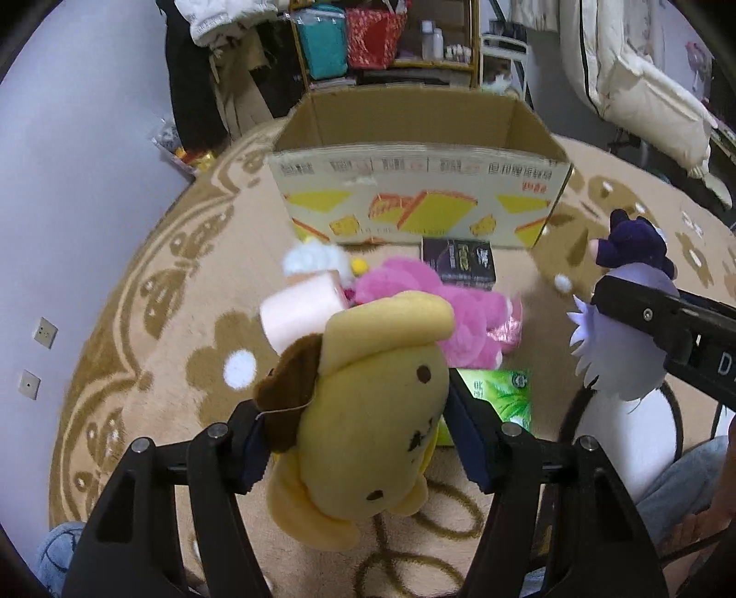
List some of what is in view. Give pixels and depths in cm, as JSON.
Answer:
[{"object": "green packet", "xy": [501, 400], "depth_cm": 16.2}, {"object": "open cardboard box", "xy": [414, 202], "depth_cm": 22.1}, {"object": "pink plush", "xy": [474, 322], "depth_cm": 17.5}, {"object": "small white-and-yellow toy", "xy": [313, 259], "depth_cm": 21.8}, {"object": "black box", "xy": [460, 264], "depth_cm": 23.0}, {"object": "pale pink roll", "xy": [299, 313], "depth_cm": 16.0}]

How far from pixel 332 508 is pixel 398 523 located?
0.102 metres

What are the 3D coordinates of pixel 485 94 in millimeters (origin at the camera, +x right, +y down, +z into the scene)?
(134, -228, 232)

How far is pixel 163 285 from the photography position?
0.292m

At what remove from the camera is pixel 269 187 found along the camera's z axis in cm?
35.0

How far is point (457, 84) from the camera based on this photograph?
0.875 m

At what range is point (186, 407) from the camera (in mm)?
201

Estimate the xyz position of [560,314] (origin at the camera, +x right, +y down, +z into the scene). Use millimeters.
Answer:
(183, 13, 218)

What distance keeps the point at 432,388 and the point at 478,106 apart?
1.021 ft

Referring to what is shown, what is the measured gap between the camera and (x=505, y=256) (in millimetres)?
255

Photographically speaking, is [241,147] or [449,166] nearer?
[449,166]

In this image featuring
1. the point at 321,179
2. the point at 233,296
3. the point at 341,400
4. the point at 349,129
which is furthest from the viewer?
the point at 349,129

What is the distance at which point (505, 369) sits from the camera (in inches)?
7.91

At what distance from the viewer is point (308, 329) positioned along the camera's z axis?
161mm

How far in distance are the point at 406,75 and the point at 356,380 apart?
1228 millimetres

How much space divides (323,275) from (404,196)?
0.099m

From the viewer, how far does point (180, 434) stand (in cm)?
18.7

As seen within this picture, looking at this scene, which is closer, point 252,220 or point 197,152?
point 252,220
